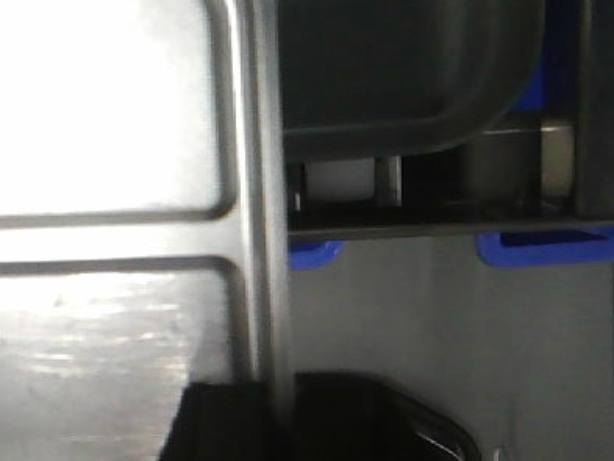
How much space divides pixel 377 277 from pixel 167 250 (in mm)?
835

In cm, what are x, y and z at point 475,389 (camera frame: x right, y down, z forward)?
(19.8, 18.8, 91.7)

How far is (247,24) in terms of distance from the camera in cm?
11.8

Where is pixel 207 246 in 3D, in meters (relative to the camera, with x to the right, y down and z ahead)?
(-0.017, 0.003, 0.134)

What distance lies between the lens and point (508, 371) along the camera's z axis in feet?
2.96

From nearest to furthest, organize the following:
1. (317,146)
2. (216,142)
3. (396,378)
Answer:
(216,142)
(317,146)
(396,378)

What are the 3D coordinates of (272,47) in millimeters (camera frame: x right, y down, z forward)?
(-5, -28, 119)

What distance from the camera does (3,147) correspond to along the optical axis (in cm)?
13.6

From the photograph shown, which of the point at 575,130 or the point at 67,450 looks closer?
the point at 67,450

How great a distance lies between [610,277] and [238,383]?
37.18 inches

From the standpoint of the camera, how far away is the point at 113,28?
5.21 inches

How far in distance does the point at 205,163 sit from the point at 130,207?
0.053 ft

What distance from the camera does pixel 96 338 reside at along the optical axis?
136mm

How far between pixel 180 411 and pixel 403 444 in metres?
0.03

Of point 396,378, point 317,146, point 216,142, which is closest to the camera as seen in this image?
point 216,142

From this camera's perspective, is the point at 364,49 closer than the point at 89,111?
No

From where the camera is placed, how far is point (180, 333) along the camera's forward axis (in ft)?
0.43

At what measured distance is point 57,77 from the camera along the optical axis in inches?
5.31

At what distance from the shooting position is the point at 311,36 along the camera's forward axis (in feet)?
0.81

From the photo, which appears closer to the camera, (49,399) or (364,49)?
(49,399)

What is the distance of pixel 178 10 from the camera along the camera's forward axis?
0.13 m
